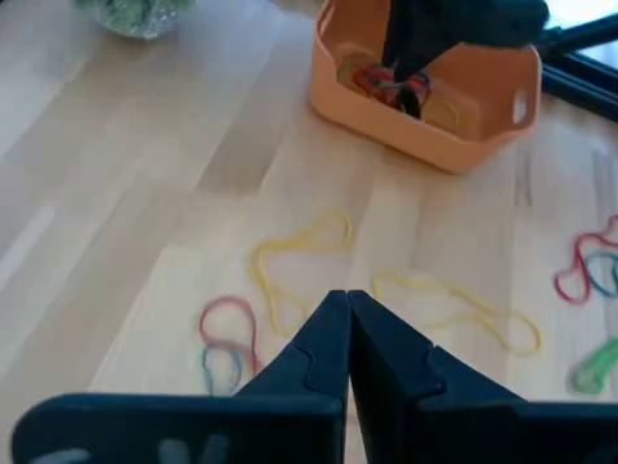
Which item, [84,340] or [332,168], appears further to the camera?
[332,168]

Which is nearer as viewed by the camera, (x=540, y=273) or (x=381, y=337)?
(x=381, y=337)

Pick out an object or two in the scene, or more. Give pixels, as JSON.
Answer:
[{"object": "yellow band", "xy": [286, 244]}]

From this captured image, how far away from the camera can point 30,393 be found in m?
0.243

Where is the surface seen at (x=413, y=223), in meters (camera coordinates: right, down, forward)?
(0.092, -0.007, 0.373)

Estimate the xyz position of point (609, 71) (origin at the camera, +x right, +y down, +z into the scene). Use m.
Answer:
(0.373, -0.199, 0.528)

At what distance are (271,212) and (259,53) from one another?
18.5cm

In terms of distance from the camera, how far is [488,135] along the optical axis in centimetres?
42.6

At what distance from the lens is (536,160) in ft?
1.483

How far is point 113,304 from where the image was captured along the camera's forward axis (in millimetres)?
279

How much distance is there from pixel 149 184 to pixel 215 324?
4.89 inches

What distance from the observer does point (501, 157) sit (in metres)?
0.440

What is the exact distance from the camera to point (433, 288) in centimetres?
34.7

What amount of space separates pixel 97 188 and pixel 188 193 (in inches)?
2.70

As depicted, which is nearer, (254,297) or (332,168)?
(254,297)

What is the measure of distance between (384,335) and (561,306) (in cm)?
36.3

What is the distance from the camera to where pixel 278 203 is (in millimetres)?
349

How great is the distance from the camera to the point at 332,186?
37.0 centimetres
